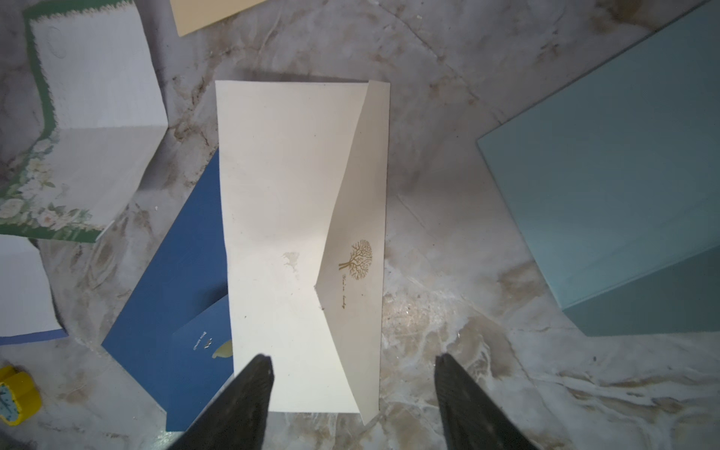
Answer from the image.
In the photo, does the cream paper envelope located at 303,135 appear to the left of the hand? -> yes
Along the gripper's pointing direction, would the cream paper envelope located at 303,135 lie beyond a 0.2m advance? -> no
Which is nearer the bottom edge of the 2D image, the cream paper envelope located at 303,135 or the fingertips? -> the fingertips
